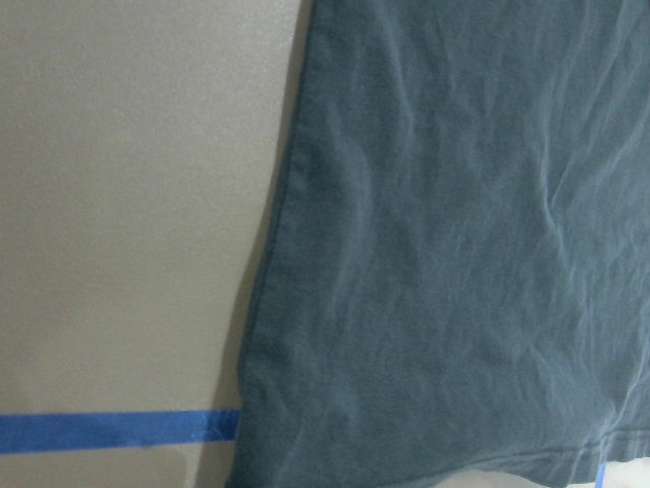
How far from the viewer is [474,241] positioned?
205 millimetres

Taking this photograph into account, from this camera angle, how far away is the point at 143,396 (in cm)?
13.2

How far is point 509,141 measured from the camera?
8.36 inches

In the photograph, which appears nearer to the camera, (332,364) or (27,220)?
(27,220)

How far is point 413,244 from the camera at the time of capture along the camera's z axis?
0.18 meters

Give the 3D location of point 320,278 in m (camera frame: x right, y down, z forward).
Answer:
(-0.001, 0.012, 0.159)

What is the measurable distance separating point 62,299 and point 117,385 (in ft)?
0.09

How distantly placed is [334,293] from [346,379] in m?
0.03

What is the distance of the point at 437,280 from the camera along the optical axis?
0.19 m

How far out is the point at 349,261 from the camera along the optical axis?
0.541 feet

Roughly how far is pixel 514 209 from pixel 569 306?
3.00 inches

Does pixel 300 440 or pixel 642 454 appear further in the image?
pixel 642 454

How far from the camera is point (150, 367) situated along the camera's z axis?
132mm

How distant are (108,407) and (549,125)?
22.0 centimetres

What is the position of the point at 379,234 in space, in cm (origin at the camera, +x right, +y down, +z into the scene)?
(2.0, -0.3, 17.2)

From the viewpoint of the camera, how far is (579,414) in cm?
26.1

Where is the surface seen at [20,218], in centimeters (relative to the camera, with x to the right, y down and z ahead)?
(-7.1, -0.6, 11.2)

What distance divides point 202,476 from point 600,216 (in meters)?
0.24

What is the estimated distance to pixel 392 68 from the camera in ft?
0.55

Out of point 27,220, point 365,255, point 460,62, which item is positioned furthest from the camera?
point 460,62

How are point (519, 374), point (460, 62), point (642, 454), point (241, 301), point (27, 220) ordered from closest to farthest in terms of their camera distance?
point (27, 220)
point (241, 301)
point (460, 62)
point (519, 374)
point (642, 454)

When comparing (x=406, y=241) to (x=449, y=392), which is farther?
(x=449, y=392)

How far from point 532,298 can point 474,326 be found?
45 millimetres
